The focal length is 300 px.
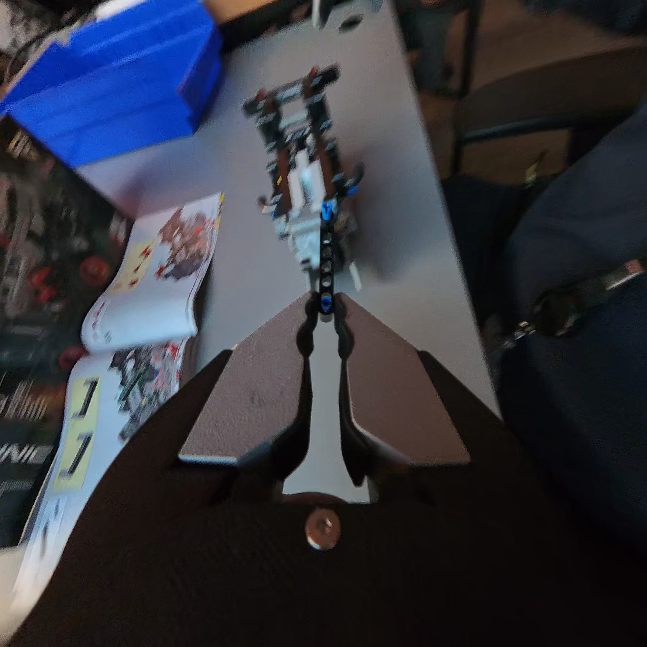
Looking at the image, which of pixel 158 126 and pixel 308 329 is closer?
pixel 308 329

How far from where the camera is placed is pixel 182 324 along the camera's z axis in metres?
0.281

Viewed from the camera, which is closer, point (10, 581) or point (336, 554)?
point (336, 554)

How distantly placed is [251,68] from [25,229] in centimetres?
42.7

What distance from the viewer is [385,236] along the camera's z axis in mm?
269

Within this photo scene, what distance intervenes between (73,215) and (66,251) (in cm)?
4.4

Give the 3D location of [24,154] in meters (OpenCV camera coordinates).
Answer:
(-0.282, -0.159, 0.282)

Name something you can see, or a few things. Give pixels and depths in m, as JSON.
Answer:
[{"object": "grey table", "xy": [385, 207], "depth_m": 0.283}, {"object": "blue bin", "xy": [119, 84], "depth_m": 0.387}, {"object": "half-built lego chassis", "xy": [305, 159], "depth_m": 0.229}, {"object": "black lego beam", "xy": [326, 261], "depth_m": 0.151}]

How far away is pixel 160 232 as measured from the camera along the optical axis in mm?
369

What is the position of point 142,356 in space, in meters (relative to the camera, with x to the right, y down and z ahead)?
(-0.164, 0.030, 0.271)

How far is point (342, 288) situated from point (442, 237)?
0.312ft

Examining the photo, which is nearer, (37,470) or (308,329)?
(308,329)

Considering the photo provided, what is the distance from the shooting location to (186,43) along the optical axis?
0.501 meters

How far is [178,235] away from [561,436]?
1.342 ft

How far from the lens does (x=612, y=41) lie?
1.166 metres

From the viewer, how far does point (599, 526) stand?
0.197 metres

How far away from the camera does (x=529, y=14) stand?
1402mm

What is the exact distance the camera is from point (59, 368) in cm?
27.9
